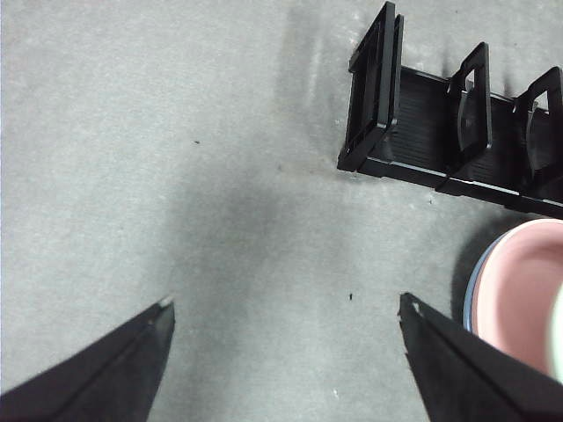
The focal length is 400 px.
How far back from the table at (177, 176) is the surface at (540, 141) along the optical axis? [cm] Just the number.

8.8

How far from the surface at (540, 141) is the table at (177, 176)? [cm] Just the number.

36.4

Is it the surface at (180, 211) or the surface at (427, 319) that's farther from the camera?

surface at (180, 211)

From the camera, how far is the surface at (100, 25)? [cm] Just the number.

34.9

Please report the distance between the lens and the surface at (152, 380). [cm] Just the number.

10.7

